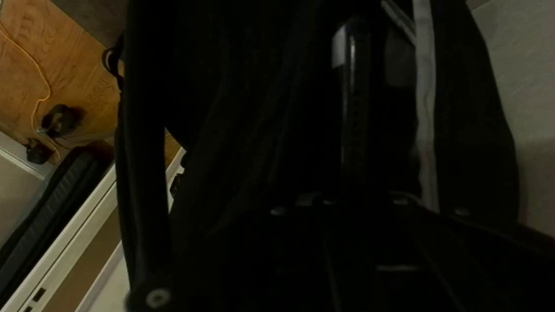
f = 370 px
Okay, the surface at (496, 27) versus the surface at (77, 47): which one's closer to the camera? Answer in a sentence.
In the comparison between the surface at (496, 27) and the surface at (77, 47), the closer to the camera is the surface at (496, 27).

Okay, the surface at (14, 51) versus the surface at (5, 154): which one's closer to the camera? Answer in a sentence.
In the comparison between the surface at (14, 51) and the surface at (5, 154), the closer to the camera is the surface at (14, 51).

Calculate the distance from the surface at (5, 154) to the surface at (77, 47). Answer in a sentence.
A straight line from the surface at (5, 154) to the surface at (77, 47) would be 1.26 m long.

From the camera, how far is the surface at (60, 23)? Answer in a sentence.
Looking through the camera, the surface at (60, 23) is about 1.61 m away.

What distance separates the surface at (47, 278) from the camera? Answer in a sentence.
Along the camera's viewing axis, the surface at (47, 278) is 1.66 m out.

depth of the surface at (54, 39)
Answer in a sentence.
The camera's distance to the surface at (54, 39) comes out to 1.69 m.

